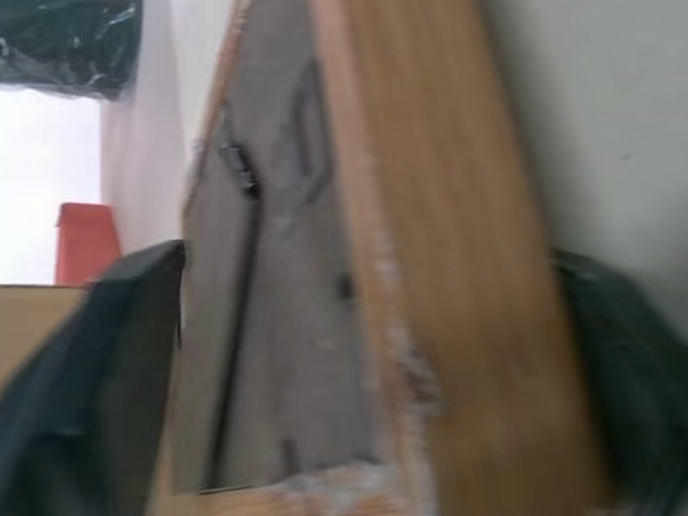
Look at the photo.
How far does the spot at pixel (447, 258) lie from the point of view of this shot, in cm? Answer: 7.5 centimeters
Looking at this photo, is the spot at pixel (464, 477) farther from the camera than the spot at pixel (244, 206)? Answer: no
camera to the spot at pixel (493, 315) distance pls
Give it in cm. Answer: 7.4 centimeters
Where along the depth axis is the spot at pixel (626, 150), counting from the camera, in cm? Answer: 7.9 centimeters
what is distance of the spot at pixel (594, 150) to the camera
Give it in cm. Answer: 8.3 centimeters
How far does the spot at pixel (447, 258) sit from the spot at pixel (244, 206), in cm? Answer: 7.8 centimeters
